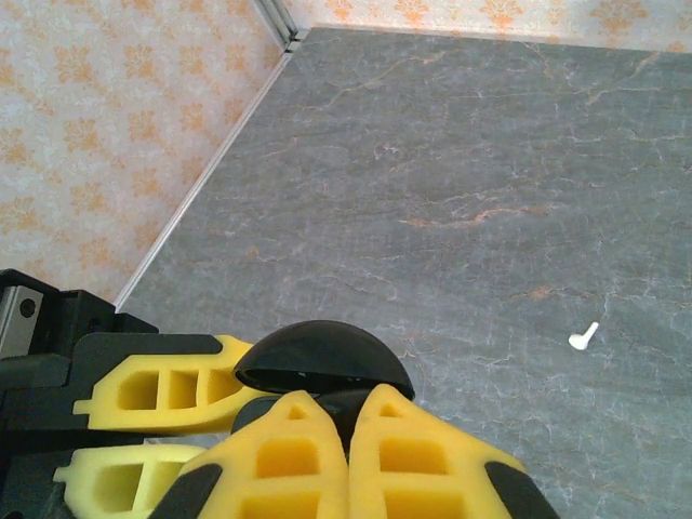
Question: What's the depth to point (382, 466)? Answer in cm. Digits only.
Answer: 6.8

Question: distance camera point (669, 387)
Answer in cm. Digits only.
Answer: 36.5

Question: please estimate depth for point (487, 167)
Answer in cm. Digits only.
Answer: 52.4

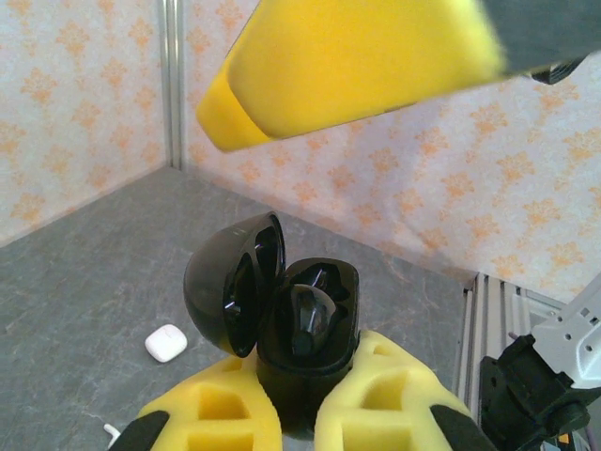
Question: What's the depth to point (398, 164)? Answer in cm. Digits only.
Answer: 69.4

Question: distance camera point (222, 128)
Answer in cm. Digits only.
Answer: 10.3

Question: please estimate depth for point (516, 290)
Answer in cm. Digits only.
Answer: 69.2

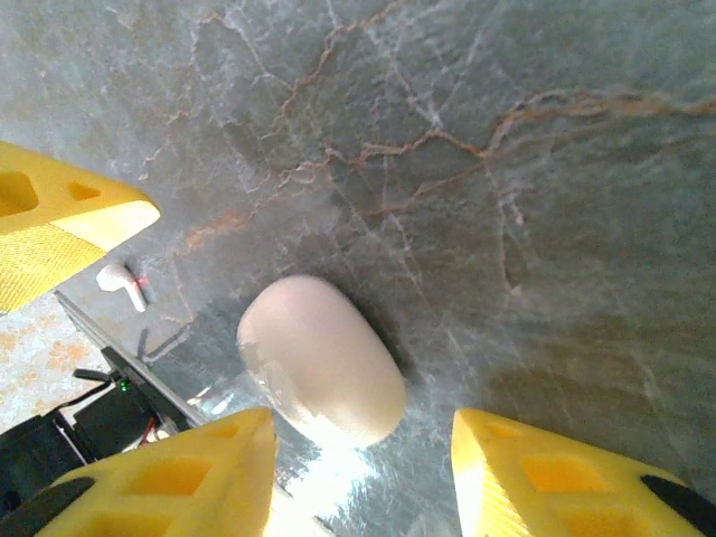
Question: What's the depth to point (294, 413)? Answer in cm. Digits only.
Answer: 10.2

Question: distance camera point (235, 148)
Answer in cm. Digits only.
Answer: 10.8

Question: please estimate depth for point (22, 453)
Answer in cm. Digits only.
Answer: 38.2

